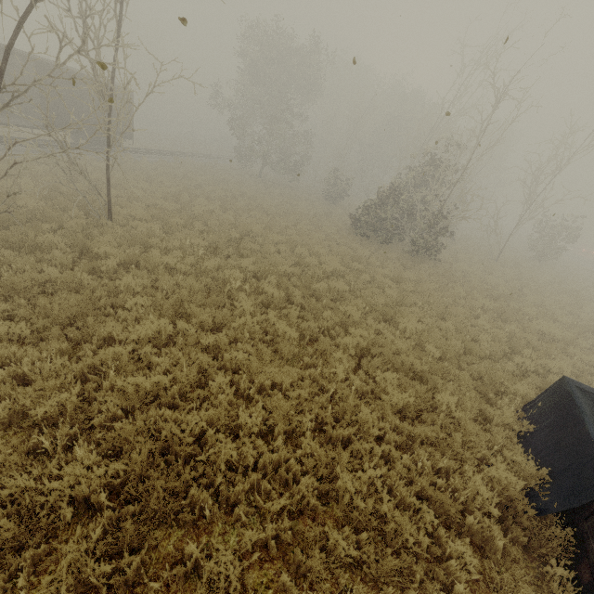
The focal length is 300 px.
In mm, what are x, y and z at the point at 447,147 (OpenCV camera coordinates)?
(8815, -8761, 17359)

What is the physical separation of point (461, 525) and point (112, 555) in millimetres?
4730

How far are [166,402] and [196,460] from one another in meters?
1.15

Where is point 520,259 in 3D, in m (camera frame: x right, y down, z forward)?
(19.63, -3.31, 26.12)

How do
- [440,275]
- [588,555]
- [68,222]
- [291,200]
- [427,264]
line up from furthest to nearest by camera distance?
[291,200] → [427,264] → [440,275] → [68,222] → [588,555]

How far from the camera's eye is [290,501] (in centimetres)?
422

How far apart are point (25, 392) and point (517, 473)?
7.96 metres

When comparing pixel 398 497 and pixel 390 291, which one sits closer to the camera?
pixel 398 497

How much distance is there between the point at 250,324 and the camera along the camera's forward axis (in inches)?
280

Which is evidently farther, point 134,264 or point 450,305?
point 450,305

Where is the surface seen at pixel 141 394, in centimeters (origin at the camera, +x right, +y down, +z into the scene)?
(-260, 164, 496)

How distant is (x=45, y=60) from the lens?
17.7 meters

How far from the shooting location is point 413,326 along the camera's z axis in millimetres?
9148

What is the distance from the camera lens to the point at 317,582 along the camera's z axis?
135 inches

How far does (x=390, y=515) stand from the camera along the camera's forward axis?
153 inches

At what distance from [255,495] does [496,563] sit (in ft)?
11.6

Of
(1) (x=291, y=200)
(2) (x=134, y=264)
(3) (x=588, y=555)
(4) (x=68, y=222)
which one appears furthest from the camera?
(1) (x=291, y=200)

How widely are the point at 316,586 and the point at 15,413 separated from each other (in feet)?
15.5

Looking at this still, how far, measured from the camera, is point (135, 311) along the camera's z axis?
23.0 feet

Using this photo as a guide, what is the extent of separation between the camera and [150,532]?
3.34 meters

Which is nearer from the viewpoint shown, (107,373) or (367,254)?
(107,373)
